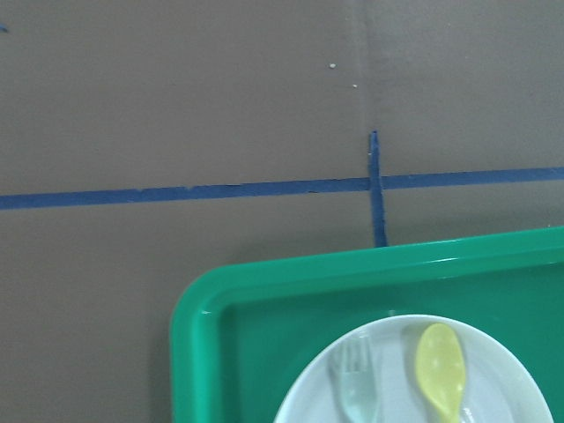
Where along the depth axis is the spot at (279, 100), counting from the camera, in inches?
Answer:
Roughly 12.0 in from the viewpoint.
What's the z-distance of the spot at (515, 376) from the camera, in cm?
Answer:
Estimated at 27.1 cm.
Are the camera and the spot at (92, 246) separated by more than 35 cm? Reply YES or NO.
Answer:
NO
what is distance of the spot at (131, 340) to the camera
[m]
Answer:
The depth is 0.265 m.
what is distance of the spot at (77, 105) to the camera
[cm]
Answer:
Close to 28.9 cm.
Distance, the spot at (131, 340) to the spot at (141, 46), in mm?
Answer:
208 mm
